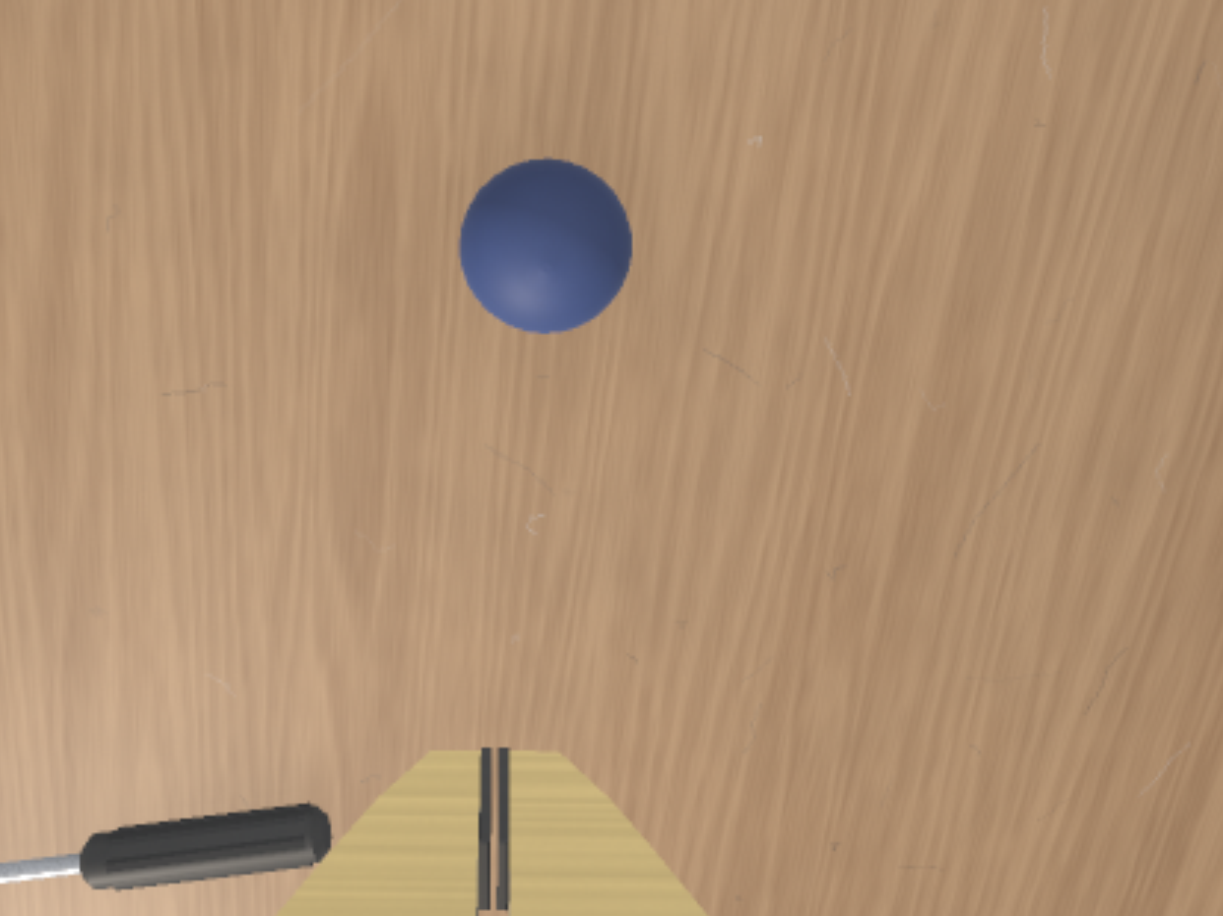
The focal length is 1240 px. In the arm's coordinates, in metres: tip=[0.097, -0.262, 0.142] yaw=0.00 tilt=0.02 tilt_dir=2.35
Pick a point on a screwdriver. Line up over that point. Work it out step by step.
Screwdriver: at (163, 852)
Spot straight below the gripper: (511, 307)
Gap right in the picture ~ -0.106 m
Gap up in the picture ~ -0.182 m
Picture right, in the arm's axes = (cos(yaw), sin(yaw)) = (cos(0.00), sin(0.00)) = (1.000, 0.000)
Picture up, in the arm's axes = (-sin(yaw), cos(yaw)) = (0.000, 1.000)
Move = gap right * picture right + gap up * picture up = -0.106 * (1.000, 0.000) + (-0.182) * (0.000, 1.000) = (-0.106, -0.182) m
Target = tip + move = (0.097, -0.262) + (-0.106, -0.182) = (-0.009, -0.444) m
Distance to move = sqrt((-0.106)**2 + (-0.182)**2) = 0.211 m
Lined up before the move (within 0.02 m)? 0.211 >= 0.02, so no
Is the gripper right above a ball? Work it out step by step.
Ball: at (545, 246)
Spot straight below the gripper: (511, 307)
Gap right in the picture ~ 0.008 m
Gap up in the picture ~ 0.016 m
Picture right, in the arm's axes = (cos(yaw), sin(yaw)) = (cos(0.00), sin(0.00)) = (1.000, 0.000)
Picture up, in the arm's axes = (-sin(yaw), cos(yaw)) = (0.000, 1.000)
Move = gap right * picture right + gap up * picture up = 0.008 * (1.000, 0.000) + 0.016 * (0.000, 1.000) = (0.008, 0.016) m
Target = tip + move = (0.097, -0.262) + (0.008, 0.016) = (0.105, -0.246) m
Distance to move = sqrt(0.008**2 + 0.016**2) = 0.018 m
Lined up (within 0.02 m)? 0.018 < 0.02, so yes
